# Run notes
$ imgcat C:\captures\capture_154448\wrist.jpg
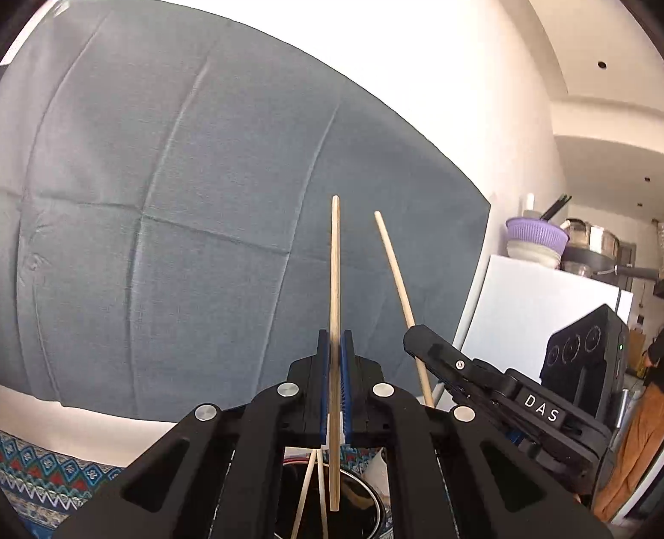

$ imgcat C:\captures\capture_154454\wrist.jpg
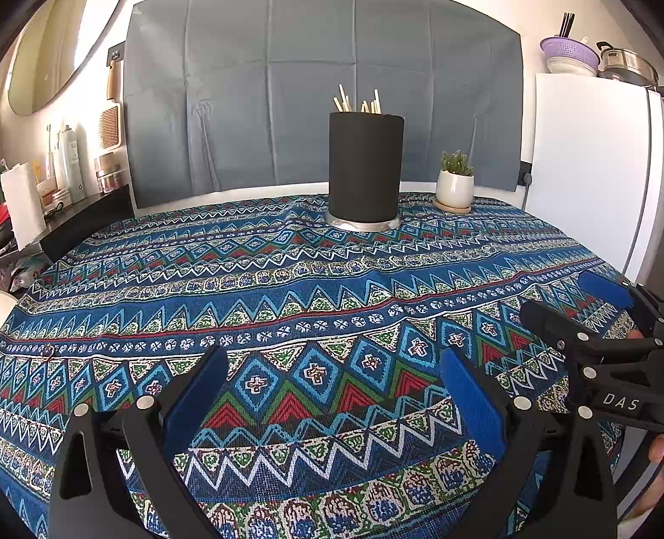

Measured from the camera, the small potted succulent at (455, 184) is 44.9cm away.
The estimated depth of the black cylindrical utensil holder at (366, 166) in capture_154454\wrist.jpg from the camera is 32.8cm.
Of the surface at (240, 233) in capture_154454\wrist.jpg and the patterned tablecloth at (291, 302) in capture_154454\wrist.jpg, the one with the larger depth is the surface at (240, 233) in capture_154454\wrist.jpg.
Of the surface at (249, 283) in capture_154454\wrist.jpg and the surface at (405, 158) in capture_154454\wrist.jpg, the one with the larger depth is the surface at (405, 158) in capture_154454\wrist.jpg.
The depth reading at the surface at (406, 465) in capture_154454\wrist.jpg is 10.0cm.
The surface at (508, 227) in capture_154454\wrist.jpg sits 41.6cm from the camera.
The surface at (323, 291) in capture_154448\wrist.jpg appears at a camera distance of 41.6cm.
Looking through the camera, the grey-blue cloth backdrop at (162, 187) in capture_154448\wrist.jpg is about 25.6cm away.
